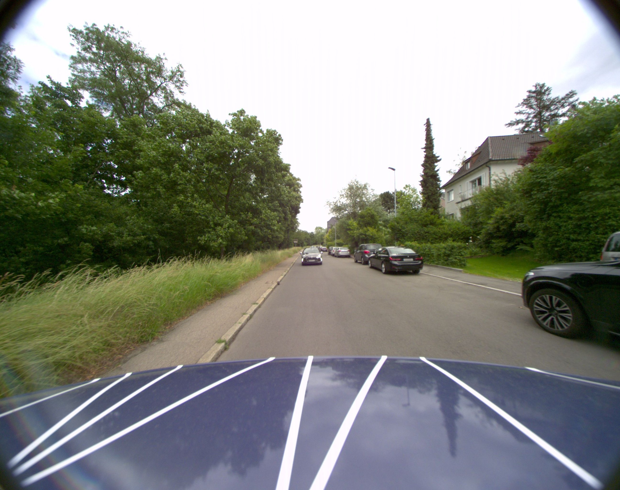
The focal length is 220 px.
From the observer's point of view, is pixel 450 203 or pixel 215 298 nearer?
pixel 215 298

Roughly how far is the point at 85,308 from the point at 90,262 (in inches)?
395

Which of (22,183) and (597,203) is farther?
(22,183)

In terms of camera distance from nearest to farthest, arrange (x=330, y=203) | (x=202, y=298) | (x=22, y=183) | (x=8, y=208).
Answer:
(x=202, y=298) < (x=8, y=208) < (x=22, y=183) < (x=330, y=203)

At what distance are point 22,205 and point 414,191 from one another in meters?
21.2

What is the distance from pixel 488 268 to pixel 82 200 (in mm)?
18897

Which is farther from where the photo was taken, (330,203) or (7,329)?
(330,203)

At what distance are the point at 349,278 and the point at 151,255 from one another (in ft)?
45.7

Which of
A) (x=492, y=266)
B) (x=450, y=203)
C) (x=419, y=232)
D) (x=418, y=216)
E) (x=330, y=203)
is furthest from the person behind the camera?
(x=330, y=203)

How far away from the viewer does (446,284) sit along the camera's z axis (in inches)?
342

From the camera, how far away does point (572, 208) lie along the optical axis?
8.31 m

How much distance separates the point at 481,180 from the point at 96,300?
3469cm

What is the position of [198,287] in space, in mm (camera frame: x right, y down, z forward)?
(-2887, 1018, 5589)

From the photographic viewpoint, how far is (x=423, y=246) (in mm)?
14577

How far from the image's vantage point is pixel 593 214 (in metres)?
7.58

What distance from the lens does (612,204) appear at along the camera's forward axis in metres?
7.11

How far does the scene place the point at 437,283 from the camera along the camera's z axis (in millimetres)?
8940

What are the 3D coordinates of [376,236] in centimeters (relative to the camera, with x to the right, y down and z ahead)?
(750, -127, 2514)

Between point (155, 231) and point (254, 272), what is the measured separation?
8.06 m

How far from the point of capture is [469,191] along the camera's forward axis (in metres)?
24.3

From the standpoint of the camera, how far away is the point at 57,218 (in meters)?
7.79

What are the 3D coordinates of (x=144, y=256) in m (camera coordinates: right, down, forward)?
(-10.82, 0.57, 14.12)

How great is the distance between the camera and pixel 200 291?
5727 mm
